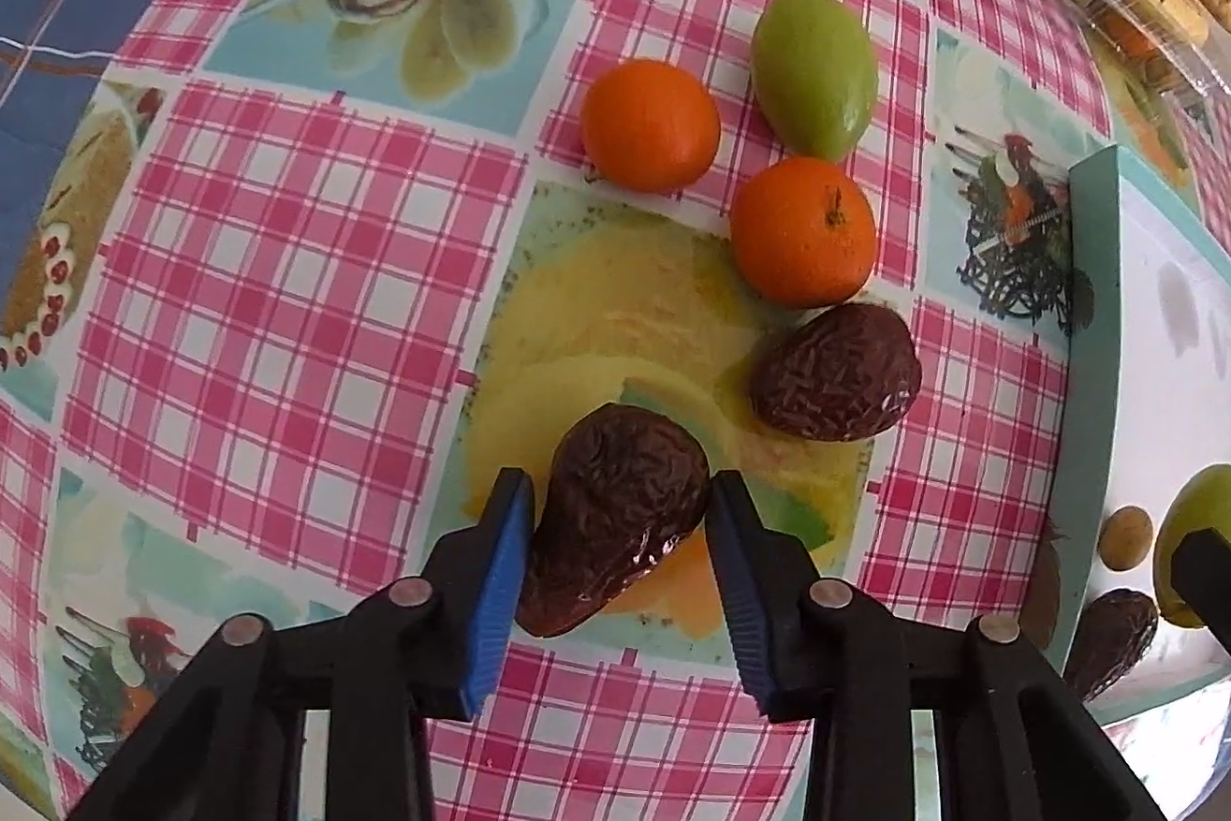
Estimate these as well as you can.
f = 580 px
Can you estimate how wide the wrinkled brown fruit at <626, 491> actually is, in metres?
~0.027 m
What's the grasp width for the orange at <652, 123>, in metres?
~0.034 m
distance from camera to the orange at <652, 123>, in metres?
~0.128 m
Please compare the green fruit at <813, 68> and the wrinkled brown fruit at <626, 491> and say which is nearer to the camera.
the wrinkled brown fruit
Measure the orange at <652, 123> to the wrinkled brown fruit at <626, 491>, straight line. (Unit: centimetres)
~8.2 cm
